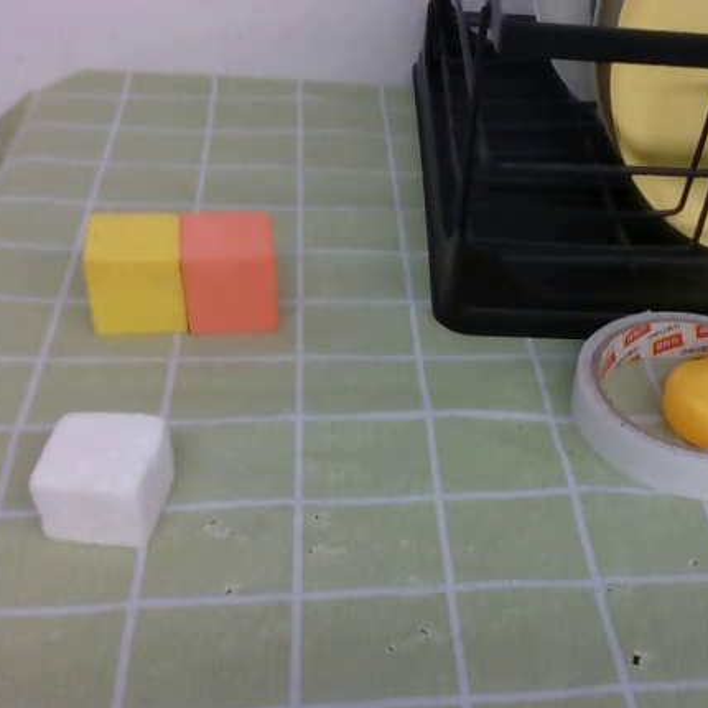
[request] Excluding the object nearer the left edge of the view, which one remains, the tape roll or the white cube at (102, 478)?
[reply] The tape roll
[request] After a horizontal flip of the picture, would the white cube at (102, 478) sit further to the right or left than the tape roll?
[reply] Right
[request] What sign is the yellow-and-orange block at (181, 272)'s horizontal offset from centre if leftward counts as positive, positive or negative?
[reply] Positive
